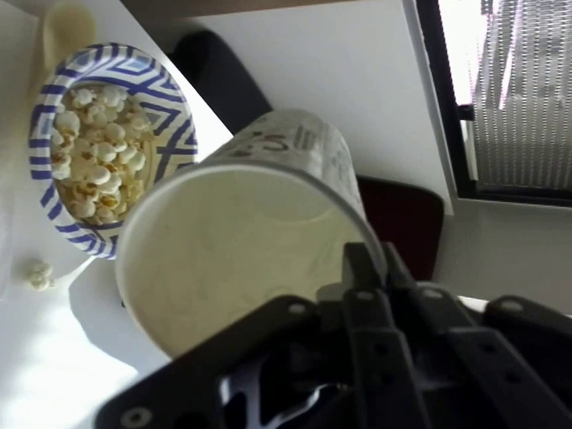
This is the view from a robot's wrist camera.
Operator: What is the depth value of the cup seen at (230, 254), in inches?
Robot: Somewhere near 8.1in.
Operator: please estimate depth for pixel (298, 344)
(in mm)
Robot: Estimated at 116mm.
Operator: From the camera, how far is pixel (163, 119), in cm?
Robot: Approximately 37.5cm.
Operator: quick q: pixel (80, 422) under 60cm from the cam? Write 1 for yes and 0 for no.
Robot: 1
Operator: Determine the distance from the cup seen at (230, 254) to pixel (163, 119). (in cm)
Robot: About 20.6cm apart.
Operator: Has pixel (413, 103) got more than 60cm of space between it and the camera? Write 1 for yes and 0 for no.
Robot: 1
